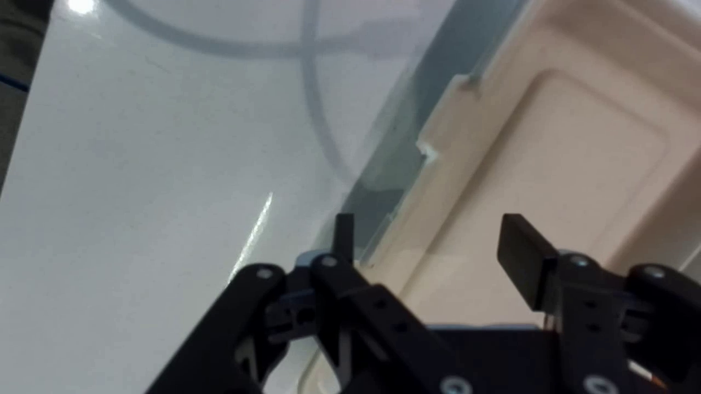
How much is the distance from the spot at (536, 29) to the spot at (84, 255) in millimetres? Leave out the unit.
227
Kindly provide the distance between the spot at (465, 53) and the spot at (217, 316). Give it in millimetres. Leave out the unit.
143
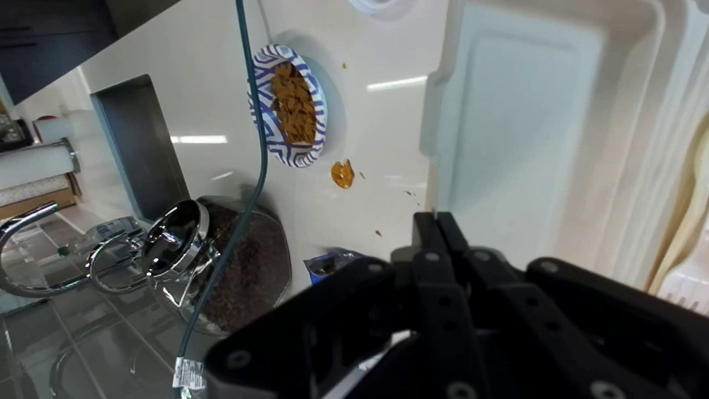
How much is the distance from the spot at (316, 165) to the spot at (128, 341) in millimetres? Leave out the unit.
648
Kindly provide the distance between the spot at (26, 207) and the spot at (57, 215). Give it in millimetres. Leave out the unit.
245
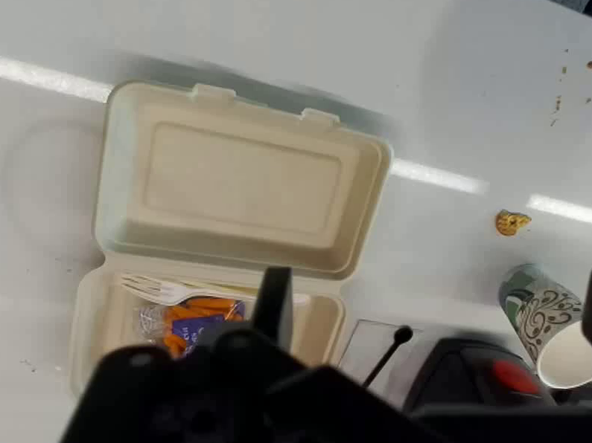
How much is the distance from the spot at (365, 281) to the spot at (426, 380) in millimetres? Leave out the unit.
146
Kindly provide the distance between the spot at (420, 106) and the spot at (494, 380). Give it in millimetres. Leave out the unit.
275
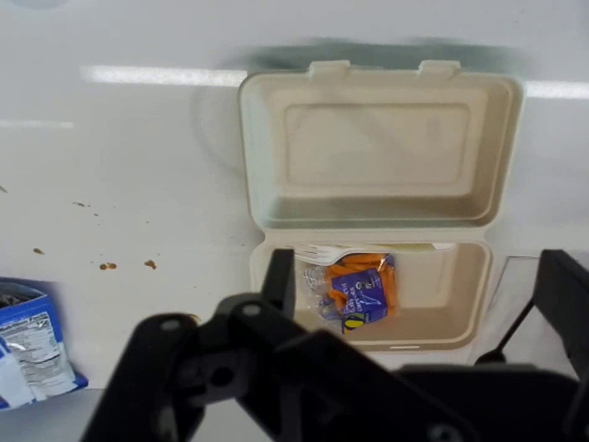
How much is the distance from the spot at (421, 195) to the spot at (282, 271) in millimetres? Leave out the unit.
317
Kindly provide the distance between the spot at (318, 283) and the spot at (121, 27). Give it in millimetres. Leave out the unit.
297
